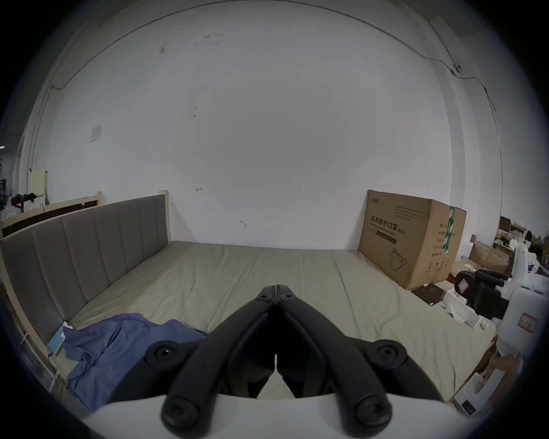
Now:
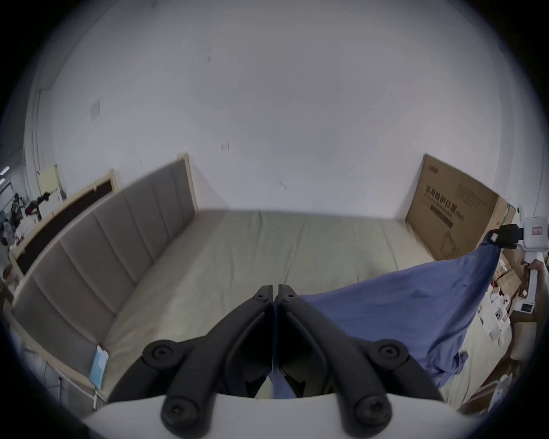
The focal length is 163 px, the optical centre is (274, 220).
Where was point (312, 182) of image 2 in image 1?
[268, 220]
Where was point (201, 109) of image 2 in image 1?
[184, 155]
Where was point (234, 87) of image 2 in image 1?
[211, 140]
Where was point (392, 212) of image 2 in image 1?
[343, 244]
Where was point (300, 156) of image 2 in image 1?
[258, 198]
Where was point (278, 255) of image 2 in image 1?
[234, 273]
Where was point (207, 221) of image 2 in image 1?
[177, 248]
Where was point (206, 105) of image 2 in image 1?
[188, 152]
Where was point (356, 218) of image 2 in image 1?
[308, 250]
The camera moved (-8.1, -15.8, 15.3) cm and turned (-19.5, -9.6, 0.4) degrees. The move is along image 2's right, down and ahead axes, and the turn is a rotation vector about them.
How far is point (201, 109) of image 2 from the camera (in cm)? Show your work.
Same point in image 1: (184, 155)
Lens distortion: too large to triangulate
Estimated depth ≈ 71.1 cm
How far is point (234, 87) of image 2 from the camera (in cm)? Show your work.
Same point in image 1: (211, 140)
Lens distortion: too large to triangulate
Estimated depth ≈ 64.5 cm
